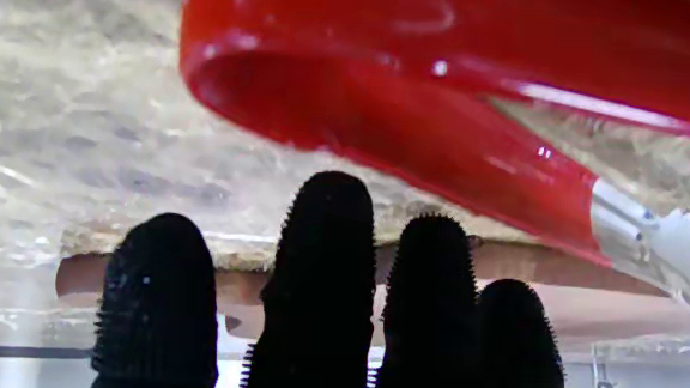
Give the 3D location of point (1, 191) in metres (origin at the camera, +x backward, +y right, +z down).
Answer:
(-0.186, -0.090, 0.000)

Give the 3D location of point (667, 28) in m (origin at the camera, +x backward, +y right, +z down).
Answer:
(-0.083, 0.042, -0.022)

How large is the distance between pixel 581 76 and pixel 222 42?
0.04m

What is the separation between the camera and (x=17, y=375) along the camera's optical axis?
2.085 ft

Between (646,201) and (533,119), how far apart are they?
2.67 inches

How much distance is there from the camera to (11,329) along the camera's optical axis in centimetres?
43.0

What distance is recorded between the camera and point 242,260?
0.835 feet

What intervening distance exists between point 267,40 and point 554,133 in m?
0.09

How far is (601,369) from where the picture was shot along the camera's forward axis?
2.789 ft

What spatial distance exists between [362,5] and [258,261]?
19.2cm

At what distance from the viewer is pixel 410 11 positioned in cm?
7.7

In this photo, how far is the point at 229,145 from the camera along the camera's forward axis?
0.16m

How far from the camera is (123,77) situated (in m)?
0.13

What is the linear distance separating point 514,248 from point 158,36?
0.521ft

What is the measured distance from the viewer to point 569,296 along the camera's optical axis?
0.26m

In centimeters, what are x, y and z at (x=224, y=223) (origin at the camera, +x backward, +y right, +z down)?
(-21.3, -3.7, 1.0)

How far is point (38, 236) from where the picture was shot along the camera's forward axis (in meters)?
0.23
